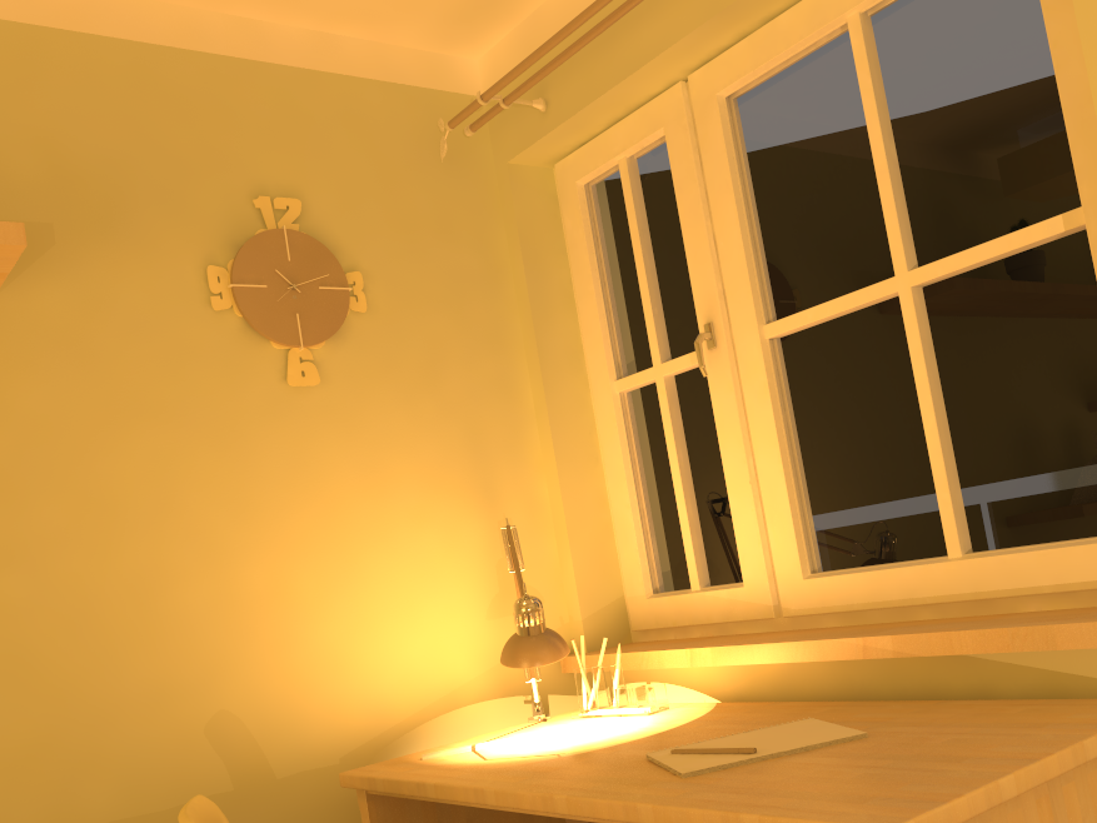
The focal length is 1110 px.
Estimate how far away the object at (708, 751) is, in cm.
173.3
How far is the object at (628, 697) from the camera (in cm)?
243.4
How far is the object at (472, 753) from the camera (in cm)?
227.7
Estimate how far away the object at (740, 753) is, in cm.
176.1
